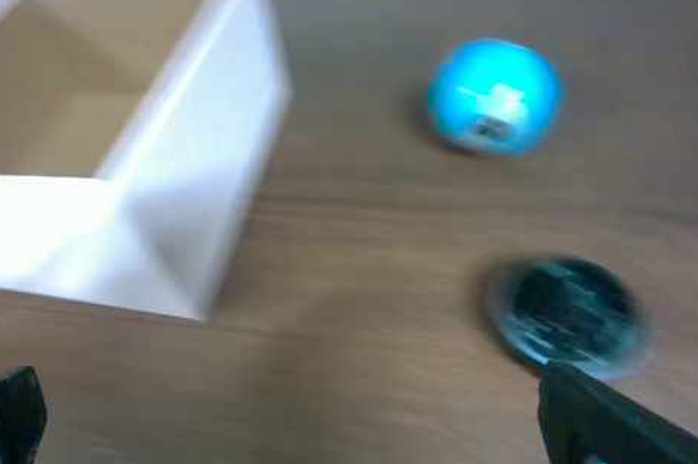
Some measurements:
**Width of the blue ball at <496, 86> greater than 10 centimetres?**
no

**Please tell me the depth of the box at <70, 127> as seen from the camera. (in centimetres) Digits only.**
38.5

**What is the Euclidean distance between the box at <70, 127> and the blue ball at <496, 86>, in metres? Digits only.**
0.308

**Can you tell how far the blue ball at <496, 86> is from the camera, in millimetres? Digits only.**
245

